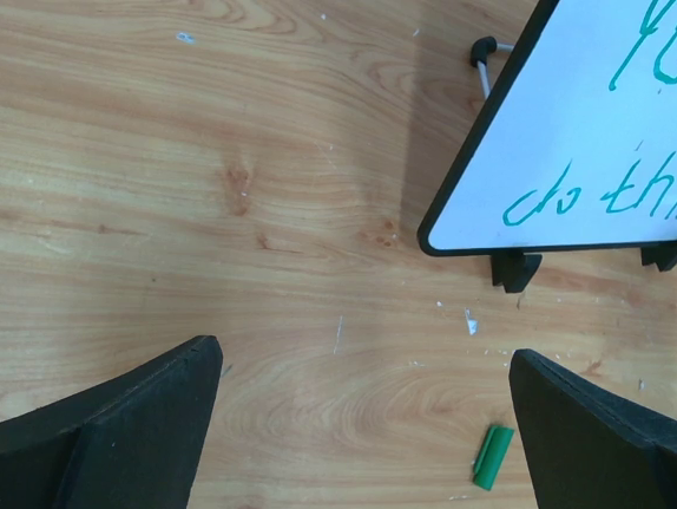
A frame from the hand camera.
The side of the image the whiteboard seen at (670, 105) must move toward to reach the green marker cap seen at (500, 434) is the left.
the on-screen vertical direction for getting the green marker cap seen at (500, 434) to the whiteboard seen at (670, 105) is up
